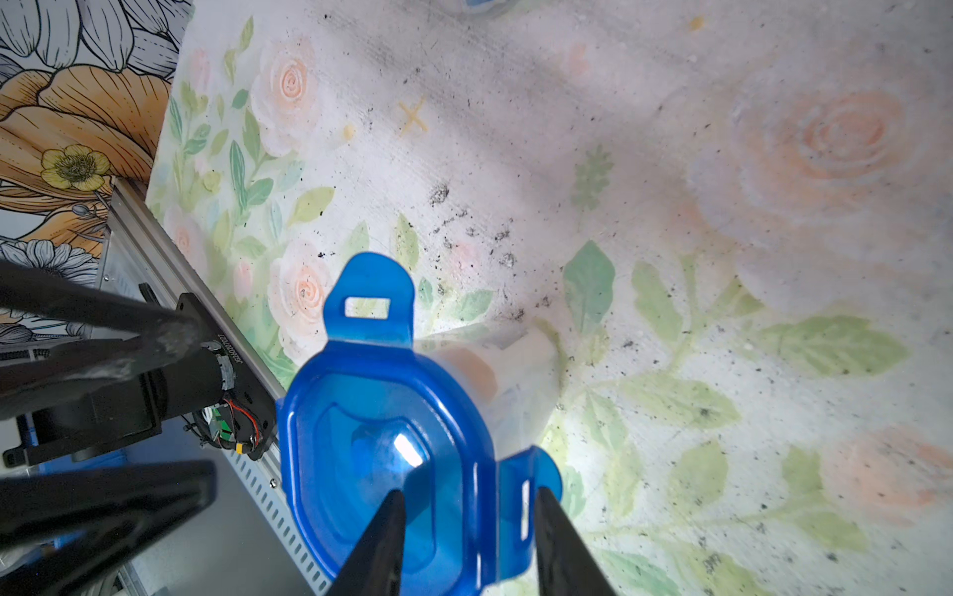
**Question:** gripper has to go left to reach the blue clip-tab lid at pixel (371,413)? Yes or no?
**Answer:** Yes

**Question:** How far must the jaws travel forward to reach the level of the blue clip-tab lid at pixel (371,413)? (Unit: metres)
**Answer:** ~0.023m

